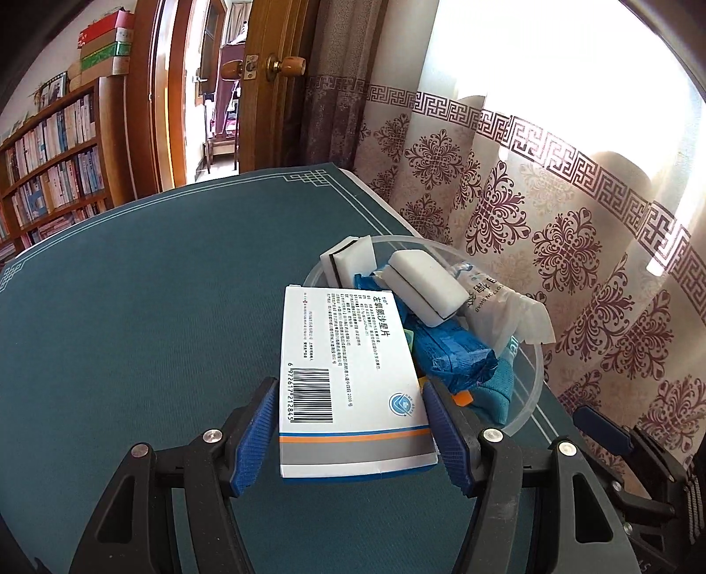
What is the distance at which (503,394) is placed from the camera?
0.571 feet

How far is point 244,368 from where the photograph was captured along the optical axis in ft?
0.65

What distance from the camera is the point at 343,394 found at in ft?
0.36

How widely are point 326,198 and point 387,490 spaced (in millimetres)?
386

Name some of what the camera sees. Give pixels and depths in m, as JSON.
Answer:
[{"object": "bench", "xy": [133, 309], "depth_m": 0.207}]

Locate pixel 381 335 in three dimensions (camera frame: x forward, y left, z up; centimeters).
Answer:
(13.5, -1.3, -1.2)

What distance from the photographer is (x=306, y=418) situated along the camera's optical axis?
100mm

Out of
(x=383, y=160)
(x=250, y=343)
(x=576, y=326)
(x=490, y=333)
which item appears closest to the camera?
(x=490, y=333)

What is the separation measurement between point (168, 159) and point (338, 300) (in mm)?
1553

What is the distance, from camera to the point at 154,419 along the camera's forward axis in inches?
5.94

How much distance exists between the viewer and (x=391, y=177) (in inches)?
27.86

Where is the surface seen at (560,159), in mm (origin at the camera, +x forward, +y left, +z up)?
(224, -253, 187)

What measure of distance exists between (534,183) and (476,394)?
0.27 m

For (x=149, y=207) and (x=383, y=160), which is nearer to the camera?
(x=149, y=207)

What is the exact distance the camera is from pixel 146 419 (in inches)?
5.87

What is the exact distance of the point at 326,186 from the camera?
425mm

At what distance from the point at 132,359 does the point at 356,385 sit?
0.20 meters

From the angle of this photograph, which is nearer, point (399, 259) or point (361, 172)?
point (399, 259)
